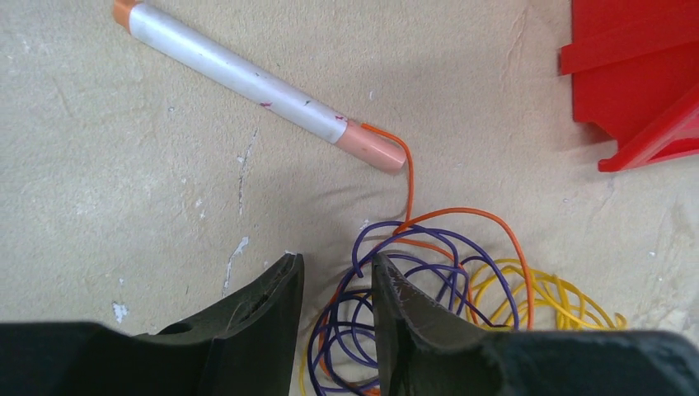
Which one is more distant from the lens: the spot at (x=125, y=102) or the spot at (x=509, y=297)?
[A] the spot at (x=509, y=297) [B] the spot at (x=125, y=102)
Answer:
[A] the spot at (x=509, y=297)
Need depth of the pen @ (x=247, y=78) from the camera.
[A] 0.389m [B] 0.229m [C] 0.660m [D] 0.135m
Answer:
[D] 0.135m
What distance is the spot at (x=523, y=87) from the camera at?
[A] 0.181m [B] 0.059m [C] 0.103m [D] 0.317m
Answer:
[A] 0.181m
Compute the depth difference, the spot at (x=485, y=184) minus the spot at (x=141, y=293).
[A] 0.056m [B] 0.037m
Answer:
[B] 0.037m
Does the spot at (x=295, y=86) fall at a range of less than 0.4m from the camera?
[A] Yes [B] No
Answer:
[A] Yes
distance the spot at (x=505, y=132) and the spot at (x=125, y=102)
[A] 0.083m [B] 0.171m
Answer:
[B] 0.171m
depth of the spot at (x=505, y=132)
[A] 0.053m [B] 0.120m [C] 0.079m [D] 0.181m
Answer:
[D] 0.181m
